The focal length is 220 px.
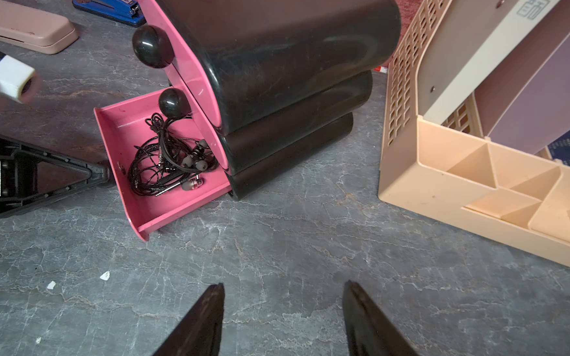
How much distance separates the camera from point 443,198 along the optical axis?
0.866 ft

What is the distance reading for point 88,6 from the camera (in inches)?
16.85

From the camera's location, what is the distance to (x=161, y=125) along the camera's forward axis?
0.903 feet

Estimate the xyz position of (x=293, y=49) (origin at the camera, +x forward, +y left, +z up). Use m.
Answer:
(0.156, -0.006, 0.087)

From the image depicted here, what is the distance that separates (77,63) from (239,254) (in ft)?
1.38

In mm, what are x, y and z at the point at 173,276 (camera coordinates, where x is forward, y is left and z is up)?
(237, 121, -99)

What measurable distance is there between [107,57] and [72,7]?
191 millimetres

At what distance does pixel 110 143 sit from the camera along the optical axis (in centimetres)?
26.0

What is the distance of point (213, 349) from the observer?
0.281 ft

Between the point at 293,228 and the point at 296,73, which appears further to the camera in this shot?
the point at 293,228

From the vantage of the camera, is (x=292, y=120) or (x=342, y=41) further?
(x=292, y=120)

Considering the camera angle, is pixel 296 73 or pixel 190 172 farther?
pixel 190 172

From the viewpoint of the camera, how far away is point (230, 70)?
135 mm

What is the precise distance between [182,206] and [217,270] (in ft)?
0.25

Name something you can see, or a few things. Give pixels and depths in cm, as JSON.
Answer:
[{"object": "black earphones", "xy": [168, 163], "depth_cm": 26.8}]

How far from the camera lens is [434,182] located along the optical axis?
24.5cm

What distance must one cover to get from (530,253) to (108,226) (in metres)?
0.54

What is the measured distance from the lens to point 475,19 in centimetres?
21.9
